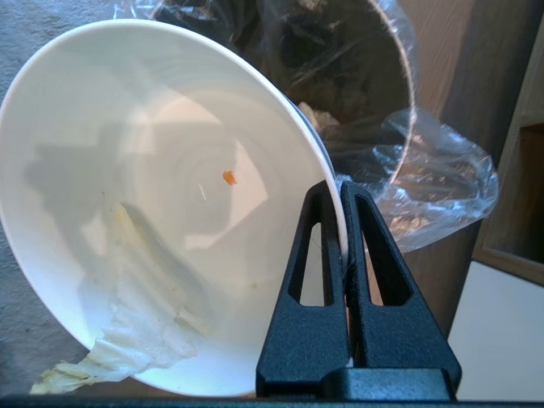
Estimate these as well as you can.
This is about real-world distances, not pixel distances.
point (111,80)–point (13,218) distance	64 mm
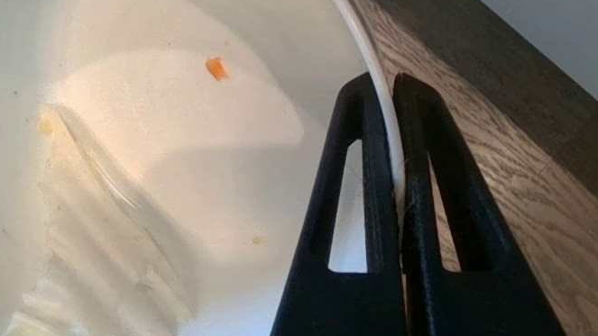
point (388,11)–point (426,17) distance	47 mm
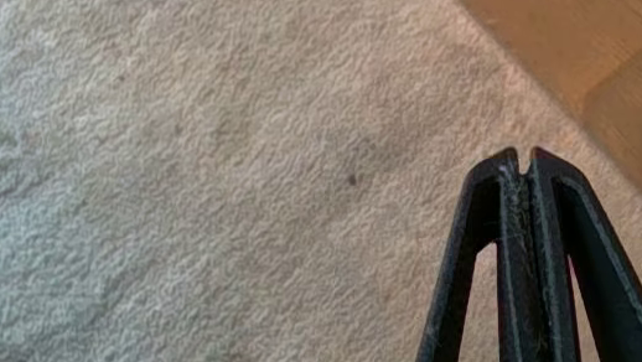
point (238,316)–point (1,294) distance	202 mm
